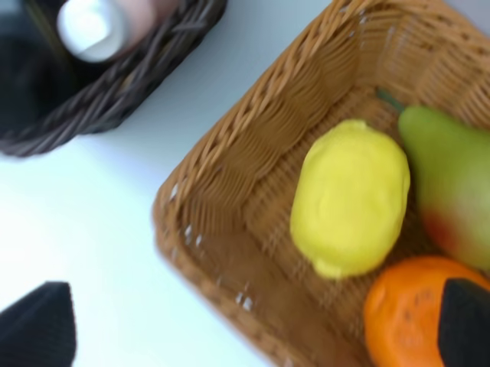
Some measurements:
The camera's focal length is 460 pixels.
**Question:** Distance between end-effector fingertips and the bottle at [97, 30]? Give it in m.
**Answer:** 0.136 meters.

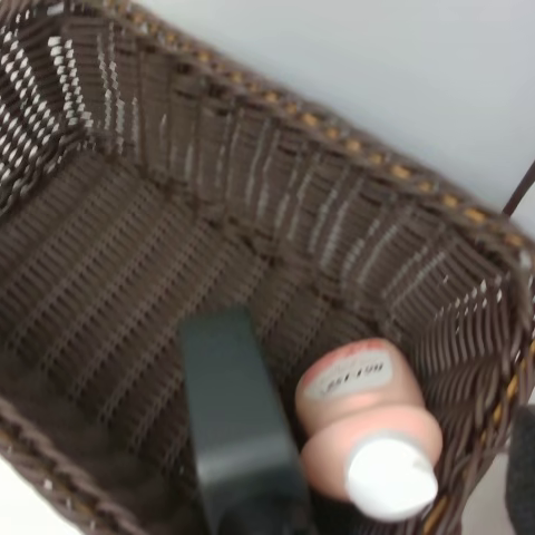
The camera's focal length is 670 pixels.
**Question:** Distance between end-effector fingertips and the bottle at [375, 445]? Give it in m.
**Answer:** 0.106 meters.

